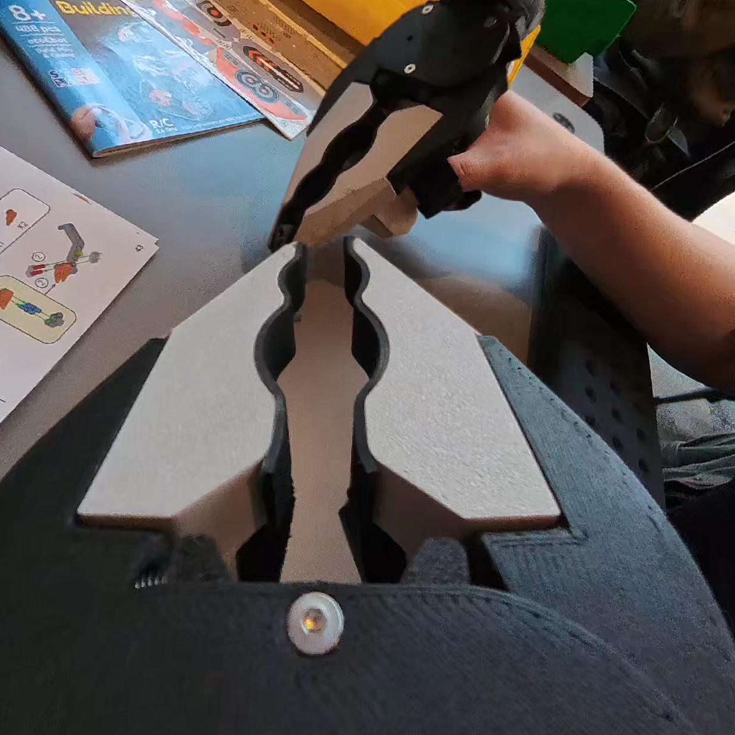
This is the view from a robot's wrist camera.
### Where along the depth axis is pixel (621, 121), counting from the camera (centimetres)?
87.5 cm.

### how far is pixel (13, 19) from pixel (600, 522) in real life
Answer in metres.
0.346 m.

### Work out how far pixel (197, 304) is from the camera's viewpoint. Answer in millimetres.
229 mm.

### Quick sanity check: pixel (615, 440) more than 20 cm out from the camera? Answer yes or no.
Yes.

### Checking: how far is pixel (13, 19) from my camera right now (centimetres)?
22.2 cm.

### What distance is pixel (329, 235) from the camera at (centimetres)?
22.9 cm.

